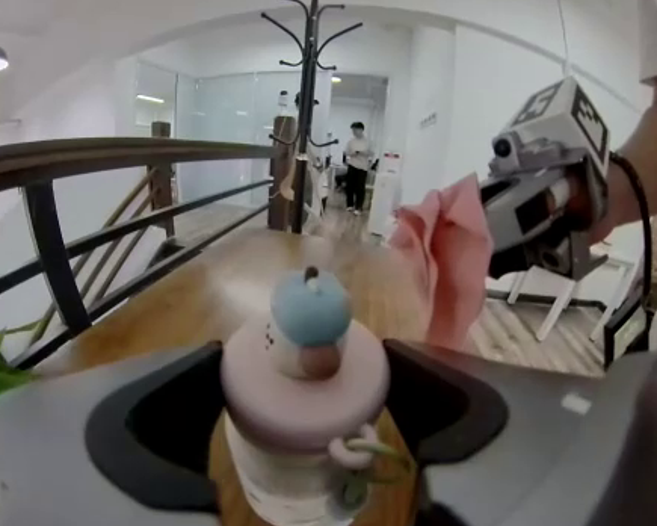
Question: Is the point at (x=112, y=345) farther from the camera than the tall black coat stand at (x=313, y=79)?
Answer: No

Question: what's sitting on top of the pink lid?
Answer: A small figure with a blue cap is on top of the pink lid.

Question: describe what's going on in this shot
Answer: A gripper is holding a jar or bottle with a pink lid over a wooden surface beside a dark railing. On the right, a second hand-held device with marker patterns on it is holding a pink cloth. Behind them are a black coat stand, white walls, glass panels and a person standing in the background.

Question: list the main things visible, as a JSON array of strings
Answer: ["container with pink lid", "figure with blue cap", "pink cloth", "gripper jaws", "hand-held device with marker patterns", "wooden surface", "dark railing", "black coat stand", "standing person", "glass panels", "green leaves"]

Question: Compute the depth of the point at (x=136, y=325) in camera coordinates.
Answer: About 0.286 metres

